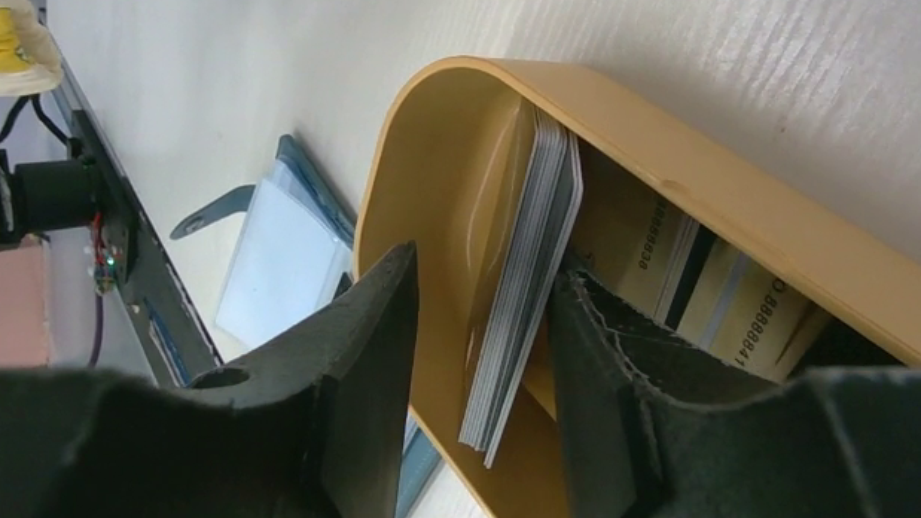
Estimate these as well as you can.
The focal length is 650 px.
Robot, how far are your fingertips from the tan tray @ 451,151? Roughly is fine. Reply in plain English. From the fingertips, the distance to the tan tray @ 451,151 comes to 2 in.
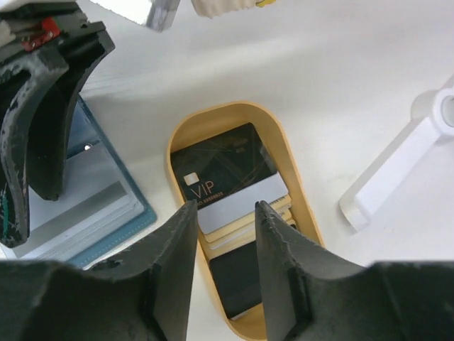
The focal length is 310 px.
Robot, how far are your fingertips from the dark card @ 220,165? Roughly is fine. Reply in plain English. From the fingertips, the distance to the dark card @ 220,165 comes to 5 in.
